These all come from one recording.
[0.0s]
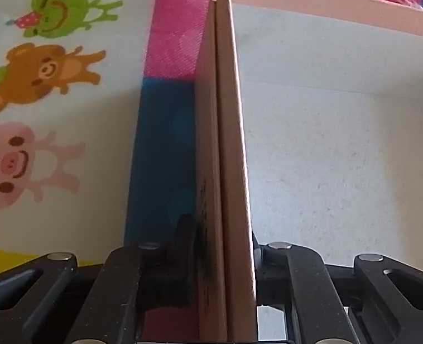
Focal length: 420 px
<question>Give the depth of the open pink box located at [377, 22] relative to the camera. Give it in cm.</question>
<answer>roughly 16.7cm</answer>
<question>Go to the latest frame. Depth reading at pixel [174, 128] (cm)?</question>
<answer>roughly 19.3cm</answer>
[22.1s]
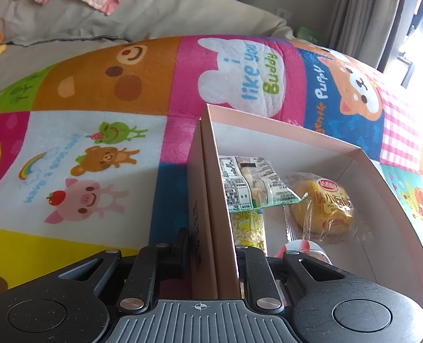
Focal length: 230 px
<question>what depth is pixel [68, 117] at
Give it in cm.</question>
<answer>roughly 25.4cm</answer>
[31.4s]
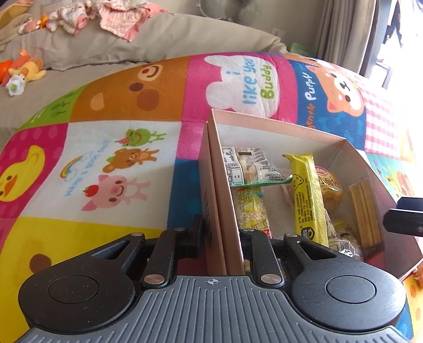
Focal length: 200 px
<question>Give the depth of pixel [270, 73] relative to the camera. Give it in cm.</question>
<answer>roughly 31.5cm</answer>
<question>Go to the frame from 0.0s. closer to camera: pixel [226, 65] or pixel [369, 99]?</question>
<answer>pixel [226, 65]</answer>
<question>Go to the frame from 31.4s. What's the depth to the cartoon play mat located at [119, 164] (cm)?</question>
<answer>roughly 21.9cm</answer>
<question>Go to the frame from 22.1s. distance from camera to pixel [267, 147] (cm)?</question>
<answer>roughly 21.7cm</answer>
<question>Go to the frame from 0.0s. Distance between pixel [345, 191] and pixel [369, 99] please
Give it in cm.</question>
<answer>roughly 5.5cm</answer>
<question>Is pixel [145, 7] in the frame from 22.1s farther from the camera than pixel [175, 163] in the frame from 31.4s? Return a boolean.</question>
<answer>true</answer>
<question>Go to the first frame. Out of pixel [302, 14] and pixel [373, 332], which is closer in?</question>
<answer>pixel [373, 332]</answer>
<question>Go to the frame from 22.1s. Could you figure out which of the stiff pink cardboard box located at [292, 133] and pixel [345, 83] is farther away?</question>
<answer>pixel [345, 83]</answer>
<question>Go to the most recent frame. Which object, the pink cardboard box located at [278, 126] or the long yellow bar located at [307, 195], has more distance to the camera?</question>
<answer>the pink cardboard box</answer>
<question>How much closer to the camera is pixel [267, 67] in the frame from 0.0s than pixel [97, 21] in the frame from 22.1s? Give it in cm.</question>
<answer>52.2cm</answer>
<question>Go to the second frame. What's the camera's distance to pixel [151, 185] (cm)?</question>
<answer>roughly 19.6cm</answer>
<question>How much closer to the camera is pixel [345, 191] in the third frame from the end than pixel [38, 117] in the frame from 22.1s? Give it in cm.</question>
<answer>6.4cm</answer>
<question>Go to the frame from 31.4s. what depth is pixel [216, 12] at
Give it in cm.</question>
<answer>roughly 76.0cm</answer>
